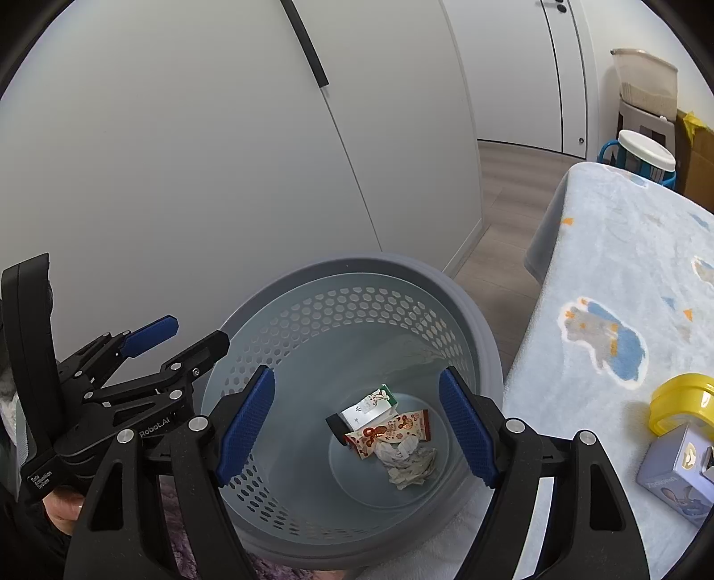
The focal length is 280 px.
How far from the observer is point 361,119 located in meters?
0.381

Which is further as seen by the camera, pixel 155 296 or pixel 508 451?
pixel 155 296

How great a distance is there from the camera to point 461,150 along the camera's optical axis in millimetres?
634

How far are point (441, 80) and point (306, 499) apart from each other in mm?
822

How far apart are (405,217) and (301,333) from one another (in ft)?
1.192

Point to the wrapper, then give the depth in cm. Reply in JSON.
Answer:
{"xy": [393, 431], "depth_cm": 36.0}

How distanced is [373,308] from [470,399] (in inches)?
8.19

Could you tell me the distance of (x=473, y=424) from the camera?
0.079 meters

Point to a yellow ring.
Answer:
(681,402)

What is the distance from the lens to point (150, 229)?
0.235m

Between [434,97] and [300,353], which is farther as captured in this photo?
[434,97]

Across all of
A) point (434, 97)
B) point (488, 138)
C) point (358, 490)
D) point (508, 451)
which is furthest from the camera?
point (488, 138)

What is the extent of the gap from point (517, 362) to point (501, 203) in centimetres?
106.3

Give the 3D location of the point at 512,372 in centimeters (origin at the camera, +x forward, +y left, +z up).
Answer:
(15.7, -10.3, -4.9)

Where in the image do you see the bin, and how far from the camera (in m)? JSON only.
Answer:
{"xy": [464, 308], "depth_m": 0.176}

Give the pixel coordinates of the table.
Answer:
(625, 250)

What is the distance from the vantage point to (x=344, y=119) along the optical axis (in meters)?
0.362

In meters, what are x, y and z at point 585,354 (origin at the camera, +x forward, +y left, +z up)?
(0.140, -0.160, -0.039)

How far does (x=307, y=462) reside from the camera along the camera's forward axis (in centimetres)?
33.6

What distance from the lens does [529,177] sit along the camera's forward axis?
1060mm

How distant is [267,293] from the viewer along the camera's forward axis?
0.908 ft

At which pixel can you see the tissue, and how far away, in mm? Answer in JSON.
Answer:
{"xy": [411, 464], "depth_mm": 306}
